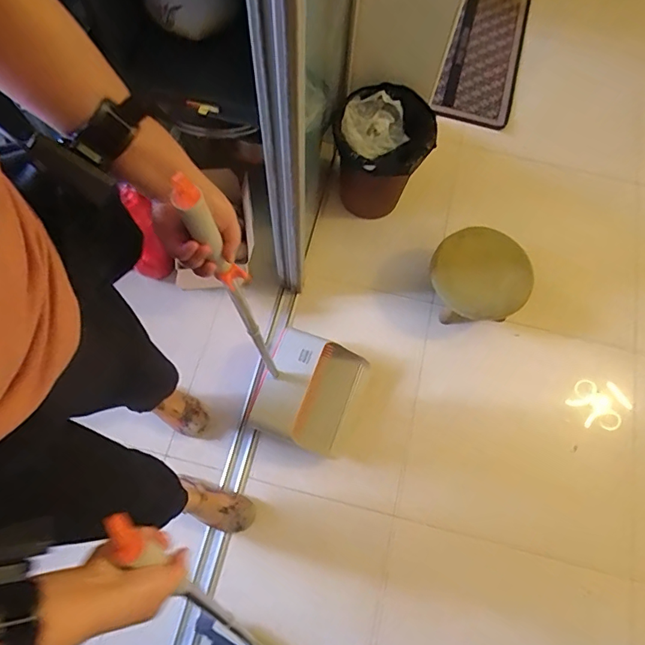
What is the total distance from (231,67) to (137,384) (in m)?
0.72

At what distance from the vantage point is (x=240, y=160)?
1.32 metres

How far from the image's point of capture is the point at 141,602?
40.4 cm

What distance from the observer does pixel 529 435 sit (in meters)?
1.33

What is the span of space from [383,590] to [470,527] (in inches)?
10.98

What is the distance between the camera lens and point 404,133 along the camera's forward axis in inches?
53.11

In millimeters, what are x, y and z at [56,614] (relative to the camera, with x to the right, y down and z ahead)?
(-193, 212, 344)

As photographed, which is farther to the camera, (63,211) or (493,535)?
(493,535)

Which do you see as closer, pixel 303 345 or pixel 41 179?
pixel 41 179

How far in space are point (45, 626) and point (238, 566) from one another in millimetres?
933

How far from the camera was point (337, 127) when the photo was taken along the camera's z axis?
4.188ft

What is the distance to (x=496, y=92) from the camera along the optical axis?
1.81 meters

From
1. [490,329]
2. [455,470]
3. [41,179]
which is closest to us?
[41,179]

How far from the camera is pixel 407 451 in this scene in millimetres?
1322

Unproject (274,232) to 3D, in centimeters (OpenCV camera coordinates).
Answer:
(-11.7, -22.1, 115.9)

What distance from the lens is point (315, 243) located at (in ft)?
5.19

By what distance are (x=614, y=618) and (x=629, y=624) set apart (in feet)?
0.11

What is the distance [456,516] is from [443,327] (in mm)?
534

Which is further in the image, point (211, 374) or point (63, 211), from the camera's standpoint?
point (211, 374)

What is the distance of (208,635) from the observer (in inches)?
43.64

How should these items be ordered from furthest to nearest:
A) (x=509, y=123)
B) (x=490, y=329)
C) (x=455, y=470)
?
(x=509, y=123) > (x=490, y=329) > (x=455, y=470)

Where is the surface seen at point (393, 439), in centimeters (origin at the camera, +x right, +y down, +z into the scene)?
(20.0, 32.8, 133.2)

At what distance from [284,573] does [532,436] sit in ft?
2.52
